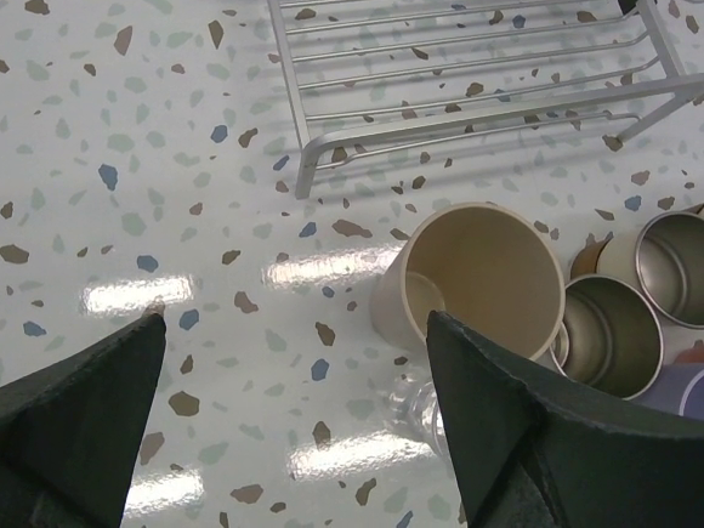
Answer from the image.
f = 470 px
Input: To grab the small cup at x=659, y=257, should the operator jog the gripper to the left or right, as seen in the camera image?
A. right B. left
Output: A. right
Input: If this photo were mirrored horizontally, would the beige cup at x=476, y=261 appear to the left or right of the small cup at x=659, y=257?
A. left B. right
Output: B. right
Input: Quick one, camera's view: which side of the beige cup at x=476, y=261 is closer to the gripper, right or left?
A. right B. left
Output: B. left
